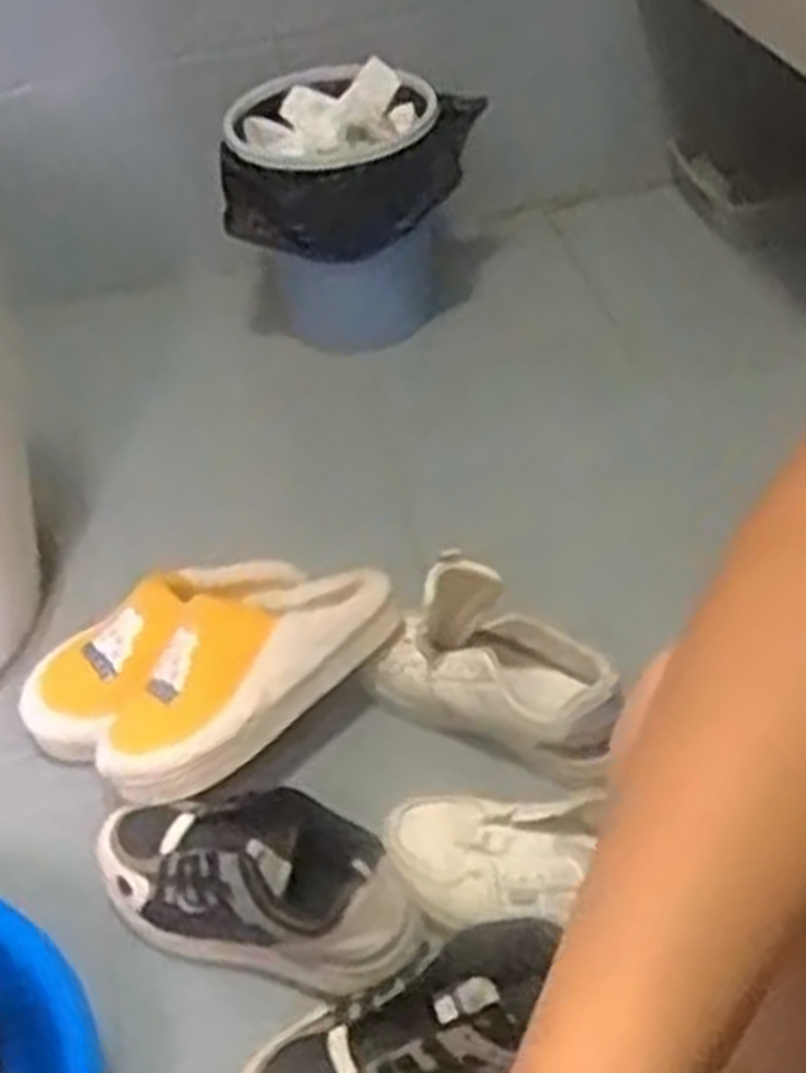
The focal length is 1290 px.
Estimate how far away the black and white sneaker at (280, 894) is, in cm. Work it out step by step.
Edge pixels: (96, 843), (427, 936)
Physical size across the line of sight ≈ 23.0 cm
Size in the image = sqrt((427 - 96)^2 + (936 - 843)^2) = 344 px
Depth = focal length * physical size / size in the image = 1290 * 23.0 / 344 = 86.2 cm
